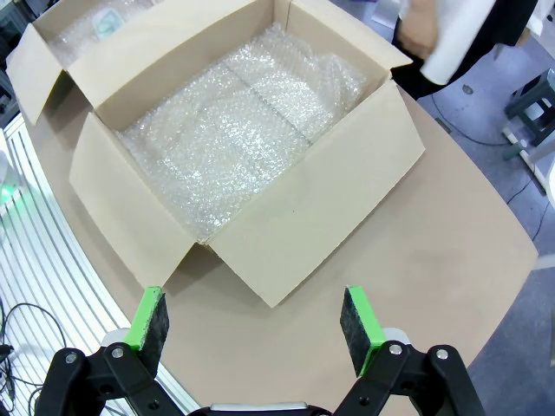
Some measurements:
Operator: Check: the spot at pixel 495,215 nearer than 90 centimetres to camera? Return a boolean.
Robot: true
